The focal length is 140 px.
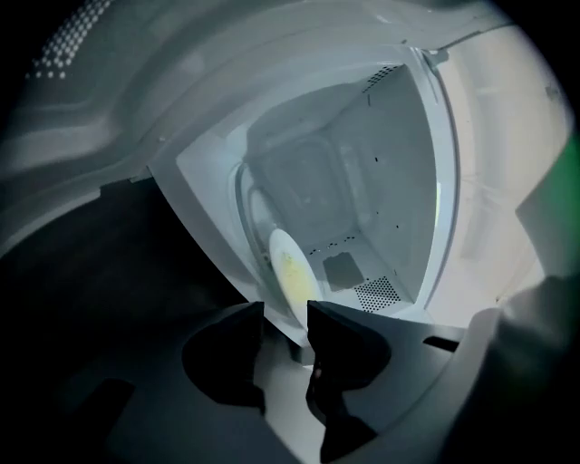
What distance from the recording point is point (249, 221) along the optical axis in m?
0.155

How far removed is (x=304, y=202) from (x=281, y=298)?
9.44 inches

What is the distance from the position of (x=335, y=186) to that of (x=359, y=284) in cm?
22.9

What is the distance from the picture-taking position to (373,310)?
0.192 meters

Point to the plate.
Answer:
[291, 271]

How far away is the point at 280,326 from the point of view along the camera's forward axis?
0.183 meters

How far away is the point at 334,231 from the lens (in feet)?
1.216

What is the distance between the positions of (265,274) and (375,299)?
19.8 centimetres

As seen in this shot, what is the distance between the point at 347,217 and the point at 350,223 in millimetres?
18

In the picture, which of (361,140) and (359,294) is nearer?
(361,140)

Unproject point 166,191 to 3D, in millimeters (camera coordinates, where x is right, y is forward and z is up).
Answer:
(-99, 86, 34)

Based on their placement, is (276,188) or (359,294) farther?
(276,188)

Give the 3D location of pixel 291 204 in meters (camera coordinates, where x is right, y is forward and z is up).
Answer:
(0.005, 0.334, 0.074)

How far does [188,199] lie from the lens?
93mm

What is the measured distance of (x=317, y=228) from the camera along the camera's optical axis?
1.202 feet

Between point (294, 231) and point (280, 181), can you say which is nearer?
point (280, 181)

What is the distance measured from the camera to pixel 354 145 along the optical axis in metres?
0.220

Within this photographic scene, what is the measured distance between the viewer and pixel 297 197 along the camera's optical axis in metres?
0.328
